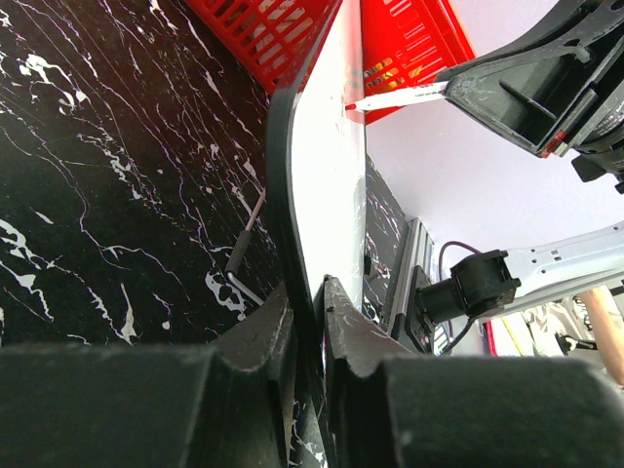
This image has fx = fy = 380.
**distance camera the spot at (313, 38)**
Maybe 13.7 centimetres.

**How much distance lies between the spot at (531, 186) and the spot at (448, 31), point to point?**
That's roughly 50.2 centimetres.

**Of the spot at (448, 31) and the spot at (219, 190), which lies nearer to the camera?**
the spot at (219, 190)

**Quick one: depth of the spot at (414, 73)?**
Its depth is about 47.8 centimetres.

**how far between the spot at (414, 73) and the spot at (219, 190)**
Around 29.8 centimetres, point to point.

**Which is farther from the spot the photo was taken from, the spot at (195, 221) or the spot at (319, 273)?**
The spot at (195, 221) is further.

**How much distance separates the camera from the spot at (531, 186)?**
Maybe 80.1 centimetres.

